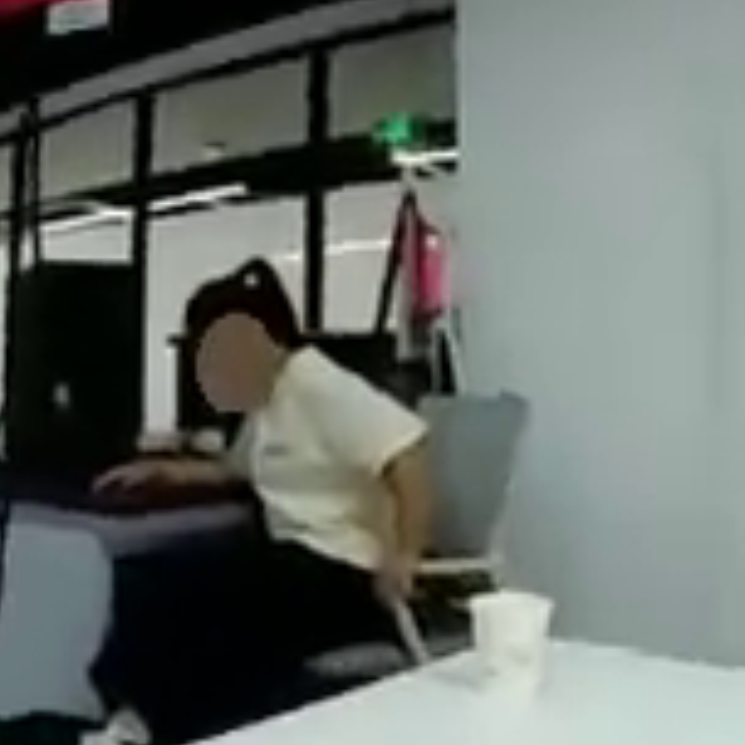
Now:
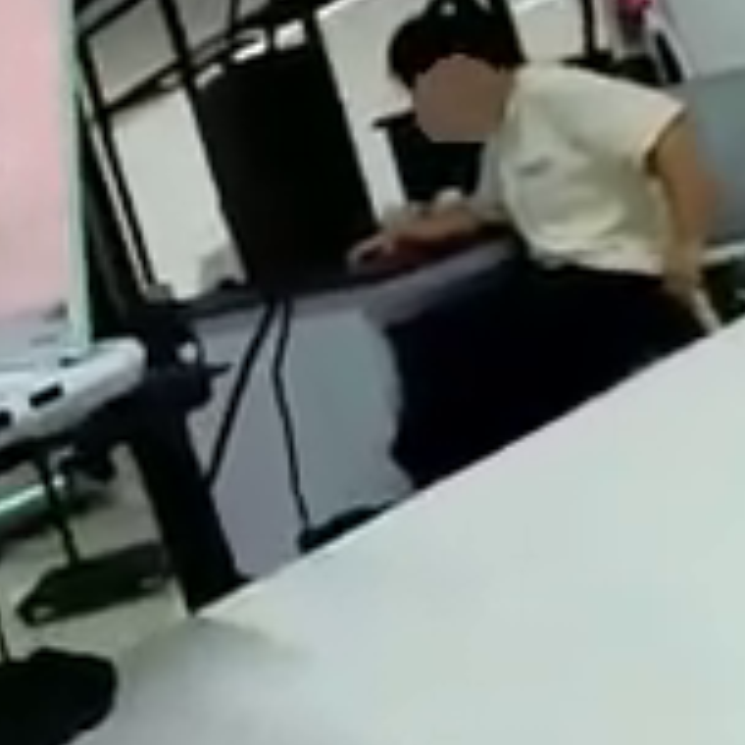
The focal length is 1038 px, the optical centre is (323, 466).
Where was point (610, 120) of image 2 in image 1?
[359, 427]
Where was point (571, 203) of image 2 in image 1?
[309, 486]
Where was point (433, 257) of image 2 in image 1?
[173, 504]
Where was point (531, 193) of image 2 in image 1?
[274, 470]
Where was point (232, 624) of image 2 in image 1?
out of view
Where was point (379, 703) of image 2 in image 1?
out of view
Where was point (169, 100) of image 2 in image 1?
out of view
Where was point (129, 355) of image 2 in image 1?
out of view
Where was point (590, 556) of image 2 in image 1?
out of view
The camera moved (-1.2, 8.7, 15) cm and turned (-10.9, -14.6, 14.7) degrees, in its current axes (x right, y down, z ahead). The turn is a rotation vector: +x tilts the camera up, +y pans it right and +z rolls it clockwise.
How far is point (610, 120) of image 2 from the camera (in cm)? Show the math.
Same point in image 1: (359, 427)
Lens distortion: too large to triangulate
Depth by eye ~ 180.6 cm
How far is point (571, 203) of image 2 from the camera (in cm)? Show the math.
Same point in image 1: (309, 486)
Lens distortion: too large to triangulate
Depth by eye ~ 193.4 cm
